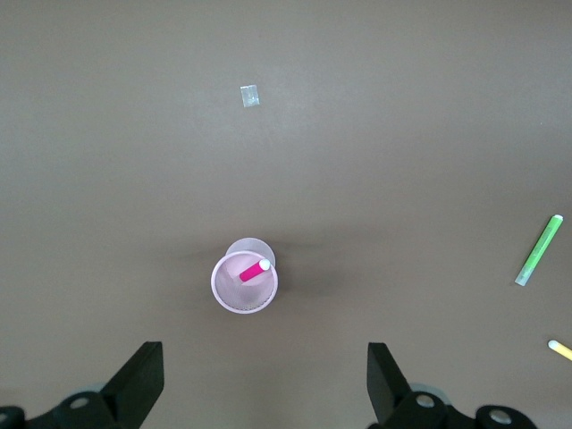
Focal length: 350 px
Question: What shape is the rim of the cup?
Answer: The rim of the cup is round.

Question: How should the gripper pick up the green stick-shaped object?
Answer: Grip it across its middle.

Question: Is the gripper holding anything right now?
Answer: No, the gripper's jaws are open and not holding anything.

Question: The pink marker at <253, 271> — depth?
Answer: 50 cm

